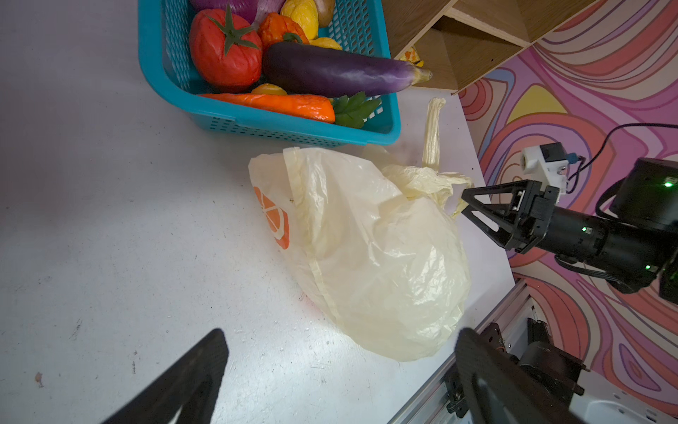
Operator: With respect to the eggplant located at (309, 69), what is the relative position of the plastic bag located at (385, 198) along the camera's left/right, up/down and forward/back axes? I need it in meters. Use signs: + is right and down and forward. Answer in JSON.
Robot: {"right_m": 0.07, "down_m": 0.14, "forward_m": -0.07}
Operator: Seen in this image, does the gripper lie left or right of the teal basket located at (356, 28)? Answer in JSON.
Robot: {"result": "left"}
Operator: Image-space vertical direction needed to move the tomato located at (224, 43) onto the plastic bag located at (385, 198): up or down? Answer in JSON.
Robot: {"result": "down"}
Operator: which way should the tomato located at (224, 43) move sideways to be horizontally centered in the image? one word please. Answer in JSON.
Robot: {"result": "right"}
Operator: To place the teal basket located at (356, 28) at the plastic bag located at (385, 198), would a person move it down or up in the picture? Answer in JSON.
Robot: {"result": "down"}
